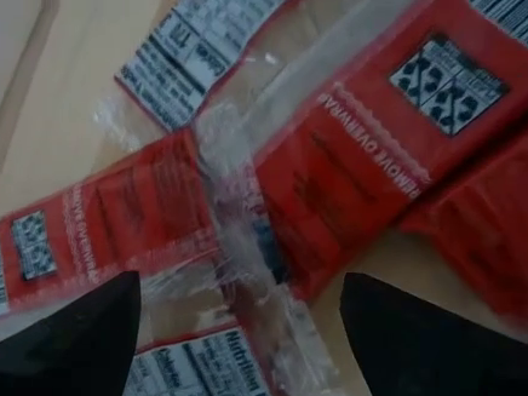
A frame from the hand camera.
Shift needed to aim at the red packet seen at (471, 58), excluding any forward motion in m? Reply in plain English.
Needs 0.054 m right and 0.061 m up to point at the red packet seen at (471, 58).
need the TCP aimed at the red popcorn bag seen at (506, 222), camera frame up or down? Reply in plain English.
Go up to aim at the red popcorn bag seen at (506, 222).
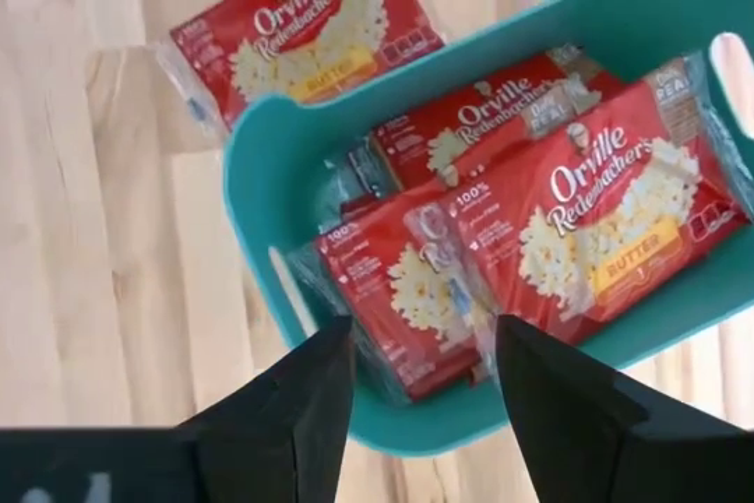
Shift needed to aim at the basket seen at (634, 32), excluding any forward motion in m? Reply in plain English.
Needs 0.140 m right and 0.087 m up to point at the basket seen at (634, 32).
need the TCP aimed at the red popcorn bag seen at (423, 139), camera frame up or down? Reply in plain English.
Go up to aim at the red popcorn bag seen at (423, 139).
